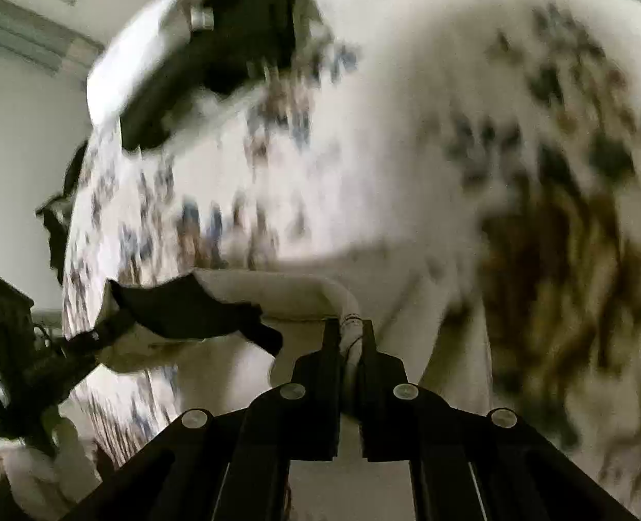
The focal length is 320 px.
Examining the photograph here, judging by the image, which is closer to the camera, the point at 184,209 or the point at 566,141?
the point at 566,141

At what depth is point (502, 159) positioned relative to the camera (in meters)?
0.19

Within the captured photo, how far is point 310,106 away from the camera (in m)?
0.29

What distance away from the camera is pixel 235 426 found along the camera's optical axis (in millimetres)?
73

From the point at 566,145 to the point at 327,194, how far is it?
201 millimetres

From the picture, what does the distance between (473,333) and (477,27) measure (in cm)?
27.0

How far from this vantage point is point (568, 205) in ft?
0.54

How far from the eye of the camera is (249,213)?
31.8 centimetres

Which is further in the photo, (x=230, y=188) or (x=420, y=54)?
(x=230, y=188)

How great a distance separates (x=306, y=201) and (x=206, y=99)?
20.2 cm

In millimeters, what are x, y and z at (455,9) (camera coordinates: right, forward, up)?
(129, 219, 250)

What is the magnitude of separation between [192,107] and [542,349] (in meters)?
0.43

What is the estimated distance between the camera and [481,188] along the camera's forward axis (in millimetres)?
200

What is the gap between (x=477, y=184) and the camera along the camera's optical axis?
0.20 m

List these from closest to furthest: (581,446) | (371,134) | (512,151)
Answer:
(581,446)
(512,151)
(371,134)

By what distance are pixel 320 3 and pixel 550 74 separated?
301 mm

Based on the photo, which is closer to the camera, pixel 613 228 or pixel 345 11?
pixel 613 228

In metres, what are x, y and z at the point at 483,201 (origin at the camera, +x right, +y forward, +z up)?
(0.114, 0.199, 0.041)

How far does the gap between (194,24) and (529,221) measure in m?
0.37

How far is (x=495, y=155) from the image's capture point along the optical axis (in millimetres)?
197

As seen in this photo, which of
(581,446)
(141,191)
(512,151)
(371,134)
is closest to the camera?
(581,446)

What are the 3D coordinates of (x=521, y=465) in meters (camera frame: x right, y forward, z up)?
(0.043, 0.049, -0.047)

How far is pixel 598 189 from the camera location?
15.1cm
